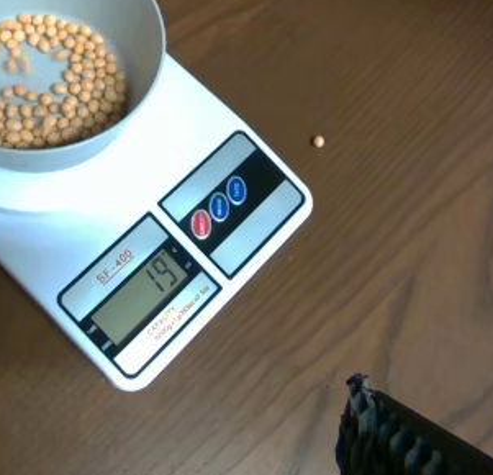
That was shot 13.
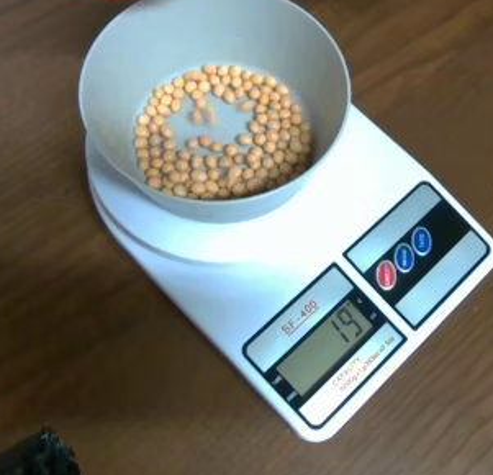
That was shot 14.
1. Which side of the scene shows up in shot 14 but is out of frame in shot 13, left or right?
left
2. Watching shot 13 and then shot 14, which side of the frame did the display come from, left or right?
left
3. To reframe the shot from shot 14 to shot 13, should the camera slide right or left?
right
